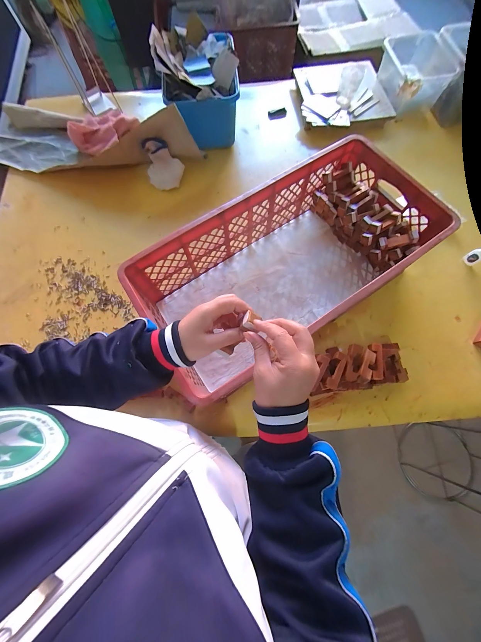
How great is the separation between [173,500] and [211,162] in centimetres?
85.7

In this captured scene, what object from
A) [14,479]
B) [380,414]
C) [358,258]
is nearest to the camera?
[14,479]

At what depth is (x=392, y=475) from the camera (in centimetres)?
108.9

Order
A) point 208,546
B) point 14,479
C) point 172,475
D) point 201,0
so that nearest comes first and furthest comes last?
point 14,479
point 208,546
point 172,475
point 201,0

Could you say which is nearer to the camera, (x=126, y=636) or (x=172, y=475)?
(x=126, y=636)

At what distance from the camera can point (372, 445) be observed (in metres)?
1.127

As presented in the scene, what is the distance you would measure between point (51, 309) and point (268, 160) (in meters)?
0.815

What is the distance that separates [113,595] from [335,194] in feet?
2.415

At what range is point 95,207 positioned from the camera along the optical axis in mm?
712

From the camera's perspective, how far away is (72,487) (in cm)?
15.6

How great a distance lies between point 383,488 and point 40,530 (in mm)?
1415

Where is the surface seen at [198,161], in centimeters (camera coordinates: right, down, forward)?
(-13.2, -50.0, 72.1)

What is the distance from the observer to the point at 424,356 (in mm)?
566

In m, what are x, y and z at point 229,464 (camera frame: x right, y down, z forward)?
(-0.017, 0.234, 0.373)

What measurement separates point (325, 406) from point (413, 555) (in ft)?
3.533

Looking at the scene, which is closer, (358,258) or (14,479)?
(14,479)

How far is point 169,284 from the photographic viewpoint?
589mm

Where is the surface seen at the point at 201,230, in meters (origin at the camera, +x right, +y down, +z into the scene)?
(-0.085, -0.196, 0.498)

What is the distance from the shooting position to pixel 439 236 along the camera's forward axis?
17.99 inches

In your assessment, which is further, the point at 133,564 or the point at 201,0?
the point at 201,0

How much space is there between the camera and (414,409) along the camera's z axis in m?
0.535

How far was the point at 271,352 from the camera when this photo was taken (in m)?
0.263

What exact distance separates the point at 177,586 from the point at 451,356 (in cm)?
70.3
